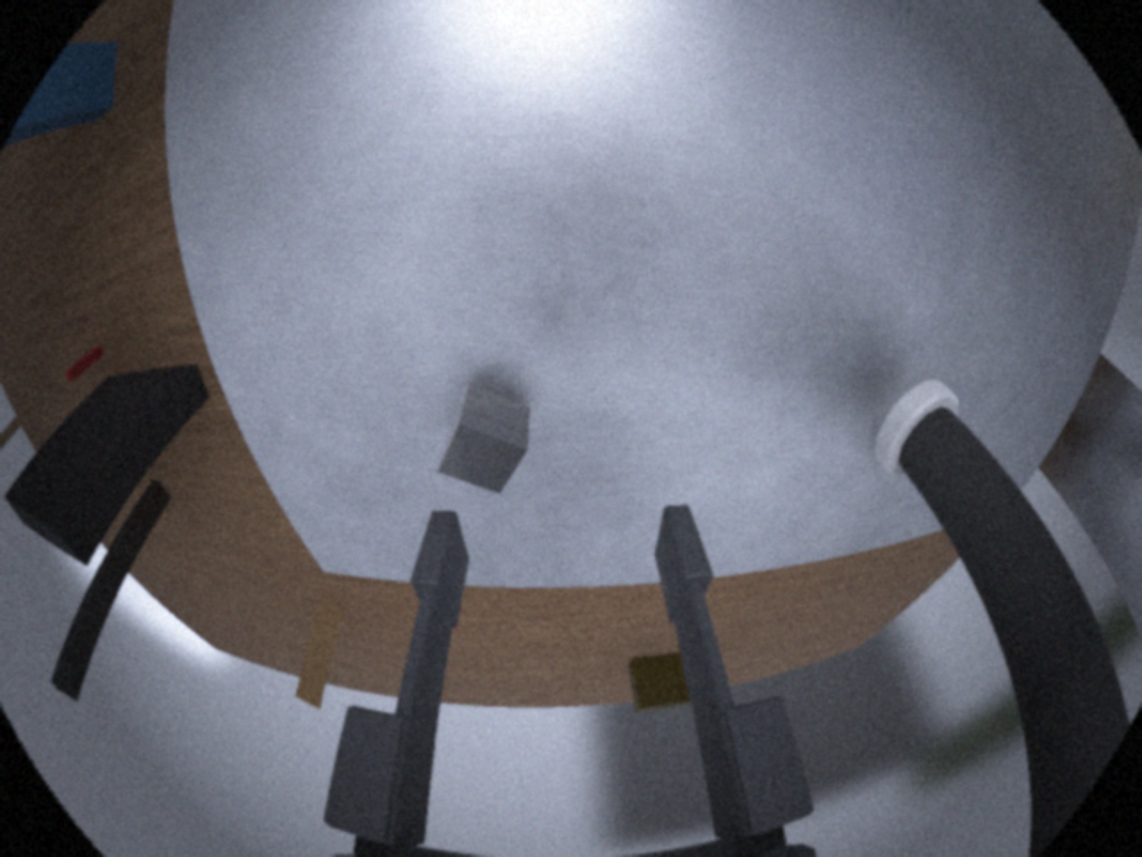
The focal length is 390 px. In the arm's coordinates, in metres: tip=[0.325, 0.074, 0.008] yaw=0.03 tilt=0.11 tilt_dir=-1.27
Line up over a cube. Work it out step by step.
Cube: pixel (486, 440)
Spot straight below the gripper: (553, 388)
Gap right in the picture ≈ -0.032 m
Gap up in the picture ≈ -0.004 m
Picture right, in the arm's axes = (cos(yaw), sin(yaw)) = (cos(0.03), sin(0.03)) = (1.000, 0.030)
Picture up, in the arm's axes = (-sin(yaw), cos(yaw)) = (-0.030, 1.000)
Move = gap right * picture right + gap up * picture up = -0.032 * (1.000, 0.030) + (-0.004) * (-0.030, 1.000) = (-0.032, -0.005) m
Goal = tip + move = (0.325, 0.074) + (-0.032, -0.005) = (0.293, 0.069) m
Length of the move = sqrt((-0.032)^2 + (-0.005)^2) = 0.032 m
Lined up before moving (within 0.02 m)? 0.032 >= 0.02, so no
